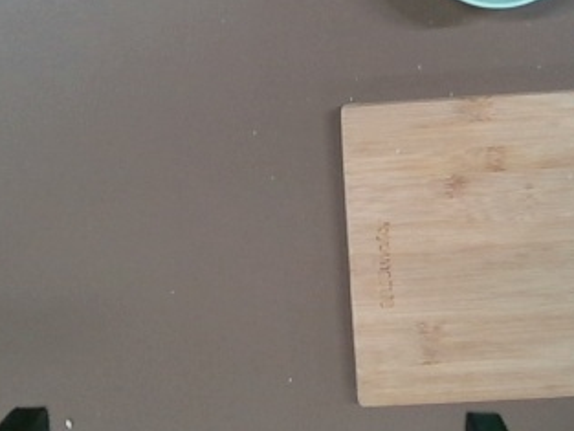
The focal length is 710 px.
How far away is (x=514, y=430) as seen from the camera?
57.7 centimetres

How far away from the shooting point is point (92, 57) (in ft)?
1.70

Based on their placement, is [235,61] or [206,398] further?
[206,398]

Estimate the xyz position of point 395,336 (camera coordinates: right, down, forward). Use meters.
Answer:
(0.083, 0.092, 0.547)

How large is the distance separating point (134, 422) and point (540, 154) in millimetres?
384

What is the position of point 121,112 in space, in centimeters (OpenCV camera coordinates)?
(-12.2, -7.7, 52.7)

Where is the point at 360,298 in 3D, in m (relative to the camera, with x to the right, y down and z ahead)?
(0.056, 0.062, 0.540)

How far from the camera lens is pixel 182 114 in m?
0.52

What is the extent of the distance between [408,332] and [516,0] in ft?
0.84

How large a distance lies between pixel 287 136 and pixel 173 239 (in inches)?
4.68

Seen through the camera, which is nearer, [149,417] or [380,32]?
[380,32]

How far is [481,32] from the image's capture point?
49.5 cm

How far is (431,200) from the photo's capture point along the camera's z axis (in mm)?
516

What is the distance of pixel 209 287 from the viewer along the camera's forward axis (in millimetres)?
560

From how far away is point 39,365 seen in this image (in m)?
0.59

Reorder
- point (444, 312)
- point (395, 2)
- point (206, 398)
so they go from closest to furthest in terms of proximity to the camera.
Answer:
point (395, 2) < point (444, 312) < point (206, 398)

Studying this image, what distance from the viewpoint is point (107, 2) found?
50.6cm

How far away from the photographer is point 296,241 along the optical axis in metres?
0.55

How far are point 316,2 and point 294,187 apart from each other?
0.14m

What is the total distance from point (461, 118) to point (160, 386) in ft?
1.04

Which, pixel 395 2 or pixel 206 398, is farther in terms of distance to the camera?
pixel 206 398

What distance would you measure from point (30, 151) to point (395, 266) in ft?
0.94

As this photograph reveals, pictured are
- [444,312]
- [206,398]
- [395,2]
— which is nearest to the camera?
[395,2]
